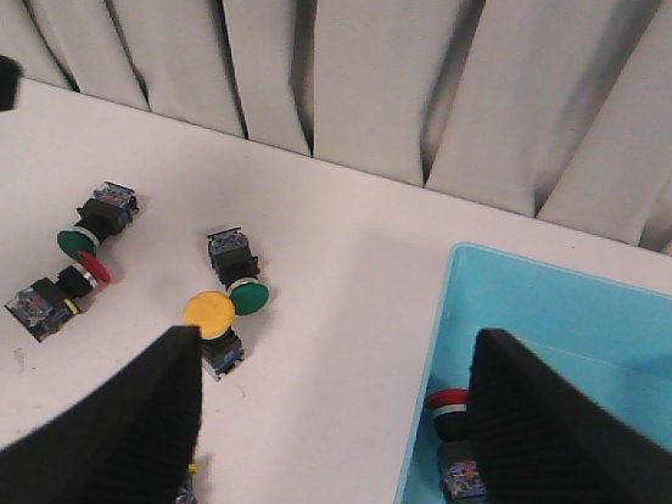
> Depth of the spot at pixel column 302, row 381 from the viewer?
~20.0 inches
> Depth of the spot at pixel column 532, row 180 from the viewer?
~23.2 inches
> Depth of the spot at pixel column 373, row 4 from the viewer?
~17.9 inches
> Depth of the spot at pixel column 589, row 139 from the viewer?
~20.0 inches
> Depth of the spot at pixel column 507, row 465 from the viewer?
~3.9 inches
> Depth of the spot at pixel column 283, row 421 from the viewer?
~19.1 inches
